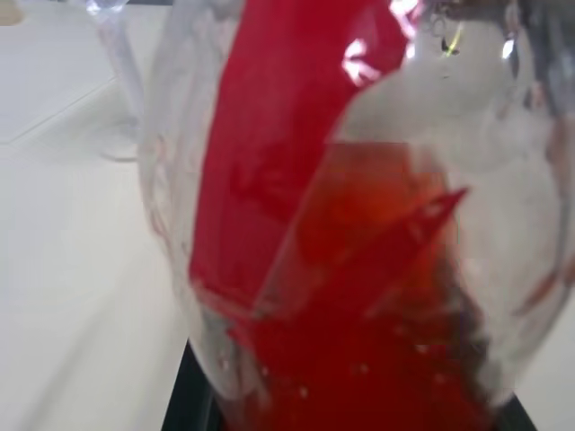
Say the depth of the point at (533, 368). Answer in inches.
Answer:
5.6 in
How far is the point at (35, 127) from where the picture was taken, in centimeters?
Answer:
29.6 cm
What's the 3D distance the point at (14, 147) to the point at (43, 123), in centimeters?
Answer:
3.8 cm
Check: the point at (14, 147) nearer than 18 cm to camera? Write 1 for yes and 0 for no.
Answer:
0
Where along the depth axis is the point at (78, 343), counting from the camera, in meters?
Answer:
0.149 m
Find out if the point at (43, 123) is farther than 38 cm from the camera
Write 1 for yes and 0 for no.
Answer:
0
